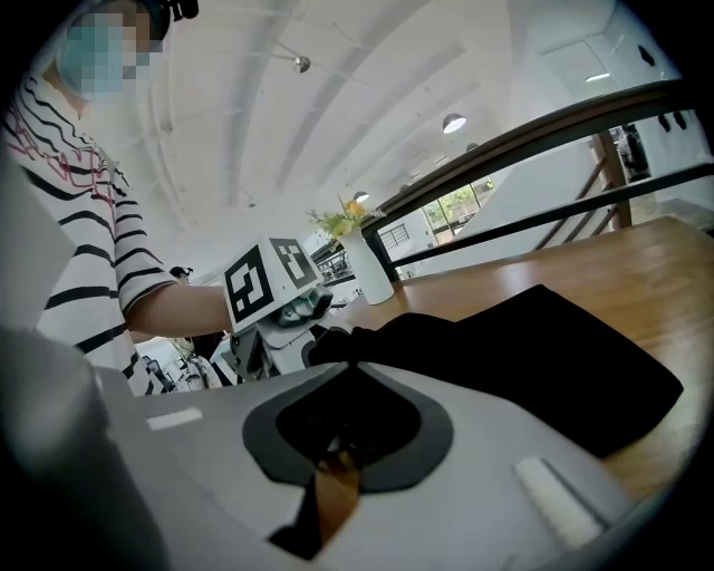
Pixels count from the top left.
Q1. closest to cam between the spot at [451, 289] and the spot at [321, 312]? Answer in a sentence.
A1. Pretty sure it's the spot at [321, 312].

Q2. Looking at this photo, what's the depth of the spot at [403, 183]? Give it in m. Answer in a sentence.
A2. The spot at [403, 183] sits about 5.261 m away.

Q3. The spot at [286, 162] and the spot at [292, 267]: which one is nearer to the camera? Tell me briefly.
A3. The spot at [292, 267].

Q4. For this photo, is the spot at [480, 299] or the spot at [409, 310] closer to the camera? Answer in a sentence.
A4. Pretty sure it's the spot at [480, 299].

